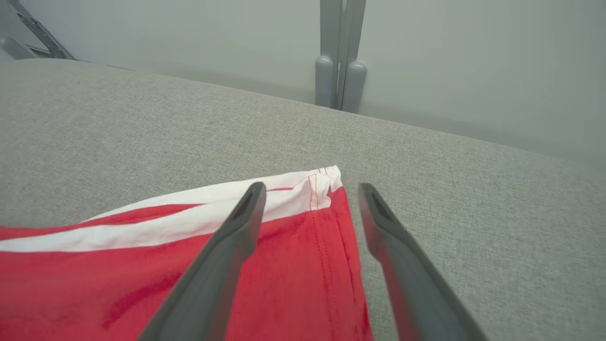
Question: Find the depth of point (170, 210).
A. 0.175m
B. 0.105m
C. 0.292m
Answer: A

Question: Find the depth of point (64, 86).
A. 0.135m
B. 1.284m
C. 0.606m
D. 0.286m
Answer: D

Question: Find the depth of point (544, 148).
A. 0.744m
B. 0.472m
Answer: B

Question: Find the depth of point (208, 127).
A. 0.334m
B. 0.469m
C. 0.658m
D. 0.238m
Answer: D

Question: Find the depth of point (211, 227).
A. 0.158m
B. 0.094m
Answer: A

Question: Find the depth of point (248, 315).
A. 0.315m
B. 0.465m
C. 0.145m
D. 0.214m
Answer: C

